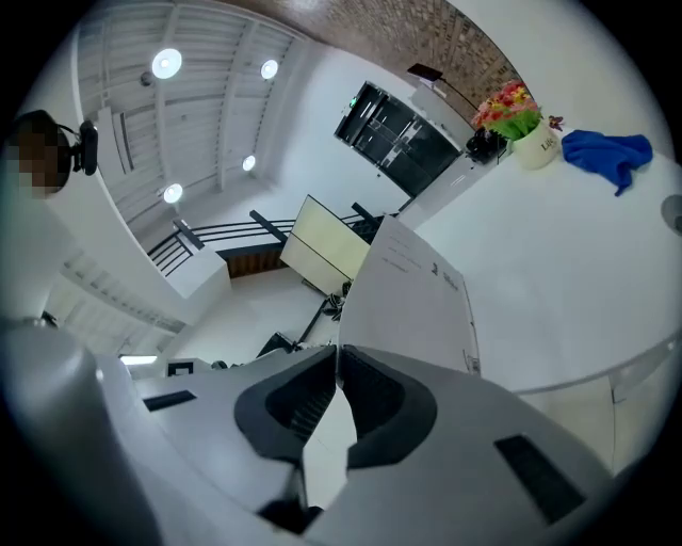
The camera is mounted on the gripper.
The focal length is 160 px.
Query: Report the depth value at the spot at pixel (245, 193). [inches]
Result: 203.9 inches.
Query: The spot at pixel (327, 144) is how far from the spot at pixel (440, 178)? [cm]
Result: 356.9 centimeters.
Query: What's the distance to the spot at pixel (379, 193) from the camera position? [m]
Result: 4.864 meters.
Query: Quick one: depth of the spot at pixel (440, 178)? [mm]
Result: 3496 millimeters.
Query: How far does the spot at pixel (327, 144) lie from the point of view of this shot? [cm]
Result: 437.5 centimeters.
